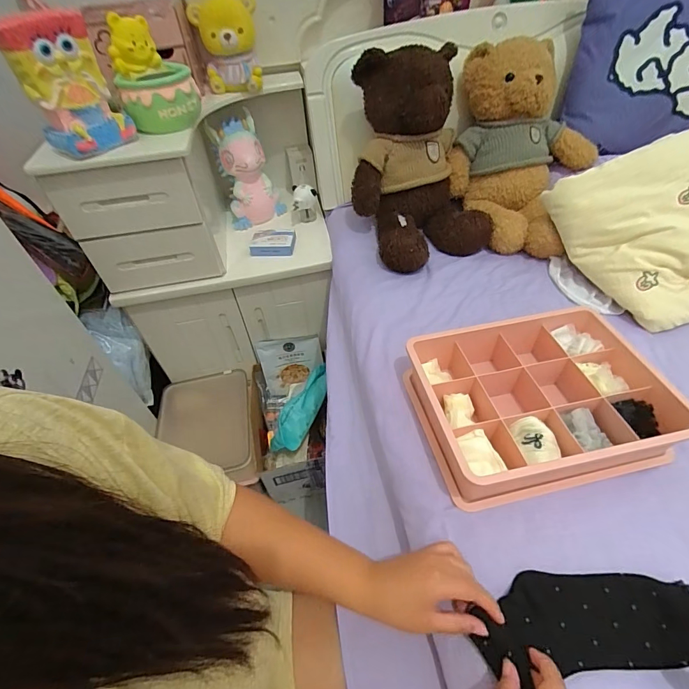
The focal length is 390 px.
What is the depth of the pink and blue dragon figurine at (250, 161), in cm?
95.1
